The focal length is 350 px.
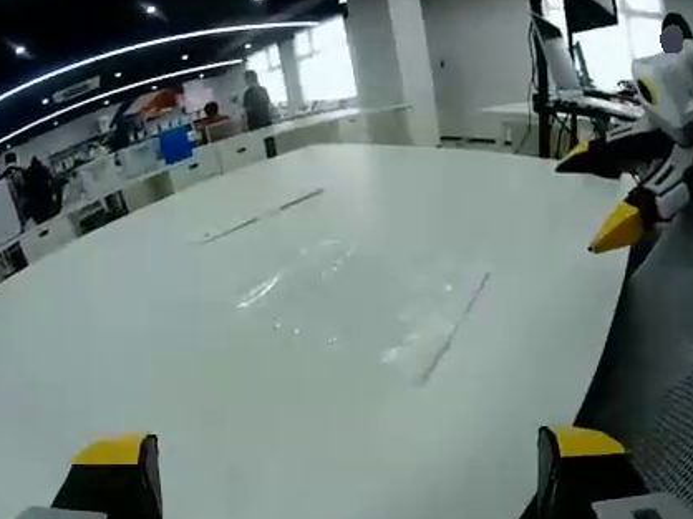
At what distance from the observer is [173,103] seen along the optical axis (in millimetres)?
4831

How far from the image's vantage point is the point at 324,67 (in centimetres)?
506.6

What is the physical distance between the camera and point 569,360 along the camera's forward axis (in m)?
0.222

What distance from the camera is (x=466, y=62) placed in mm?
4144

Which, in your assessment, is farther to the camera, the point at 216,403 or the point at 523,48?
the point at 523,48

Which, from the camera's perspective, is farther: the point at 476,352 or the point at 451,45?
the point at 451,45

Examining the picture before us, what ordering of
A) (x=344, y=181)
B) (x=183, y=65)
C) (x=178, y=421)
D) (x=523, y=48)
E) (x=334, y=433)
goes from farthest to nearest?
(x=183, y=65) > (x=523, y=48) > (x=344, y=181) > (x=178, y=421) > (x=334, y=433)

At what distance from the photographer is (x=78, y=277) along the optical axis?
0.568 meters

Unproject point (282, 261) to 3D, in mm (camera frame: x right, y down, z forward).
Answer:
(-84, 2, 463)

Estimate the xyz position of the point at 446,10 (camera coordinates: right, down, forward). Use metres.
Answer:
(1.428, -3.600, 4.004)

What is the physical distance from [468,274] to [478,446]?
8.19 inches

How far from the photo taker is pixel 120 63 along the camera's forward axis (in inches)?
158.43

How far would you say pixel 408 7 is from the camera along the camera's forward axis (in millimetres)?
3571

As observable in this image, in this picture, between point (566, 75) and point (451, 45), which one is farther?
point (451, 45)

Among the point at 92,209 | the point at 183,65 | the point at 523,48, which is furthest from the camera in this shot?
the point at 183,65

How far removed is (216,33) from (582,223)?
585.6cm

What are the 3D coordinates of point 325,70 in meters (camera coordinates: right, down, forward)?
(-0.332, -3.026, 5.062)

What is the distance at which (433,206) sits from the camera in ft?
1.835

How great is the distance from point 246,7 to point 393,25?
7.221 ft

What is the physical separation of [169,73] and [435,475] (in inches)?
249.02

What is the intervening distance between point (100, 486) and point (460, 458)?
7.33 inches

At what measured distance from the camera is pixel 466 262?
0.380m

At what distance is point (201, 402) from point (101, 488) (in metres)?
0.207
